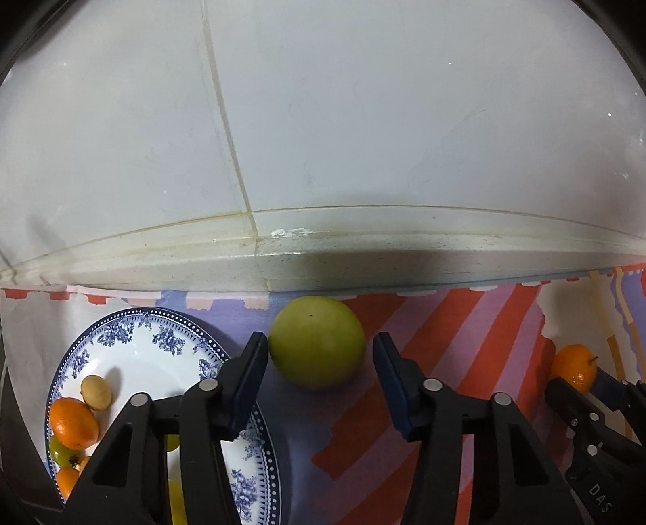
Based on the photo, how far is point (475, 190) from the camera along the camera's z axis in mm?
114

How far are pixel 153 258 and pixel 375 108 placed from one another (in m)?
0.16

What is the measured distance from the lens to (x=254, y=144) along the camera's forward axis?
0.325 feet

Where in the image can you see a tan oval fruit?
(96, 392)

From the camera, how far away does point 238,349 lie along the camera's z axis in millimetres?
136

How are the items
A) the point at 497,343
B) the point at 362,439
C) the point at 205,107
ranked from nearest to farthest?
the point at 205,107, the point at 362,439, the point at 497,343

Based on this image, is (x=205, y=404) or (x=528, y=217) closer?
(x=205, y=404)

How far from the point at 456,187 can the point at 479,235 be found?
0.04 metres

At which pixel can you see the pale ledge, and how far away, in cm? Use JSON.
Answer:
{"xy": [363, 259], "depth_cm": 13.7}

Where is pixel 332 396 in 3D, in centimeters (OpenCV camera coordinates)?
(0.7, 6.6, 12.2)

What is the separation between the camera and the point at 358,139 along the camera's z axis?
0.10 m

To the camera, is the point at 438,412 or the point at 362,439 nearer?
the point at 438,412

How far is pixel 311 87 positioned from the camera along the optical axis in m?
0.08

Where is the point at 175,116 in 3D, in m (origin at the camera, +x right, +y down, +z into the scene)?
(-0.066, -0.072, 0.083)

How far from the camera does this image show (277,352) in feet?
0.36

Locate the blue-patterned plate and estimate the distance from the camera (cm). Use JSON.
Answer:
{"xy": [162, 343], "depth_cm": 13.6}

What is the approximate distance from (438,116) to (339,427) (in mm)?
157

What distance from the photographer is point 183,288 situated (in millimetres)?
156

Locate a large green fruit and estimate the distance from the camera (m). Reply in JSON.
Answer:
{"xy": [317, 341], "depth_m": 0.103}

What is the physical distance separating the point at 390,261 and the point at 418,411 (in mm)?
87

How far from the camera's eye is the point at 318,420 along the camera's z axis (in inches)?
4.48

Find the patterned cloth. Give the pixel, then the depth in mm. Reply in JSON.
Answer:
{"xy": [444, 331], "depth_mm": 138}
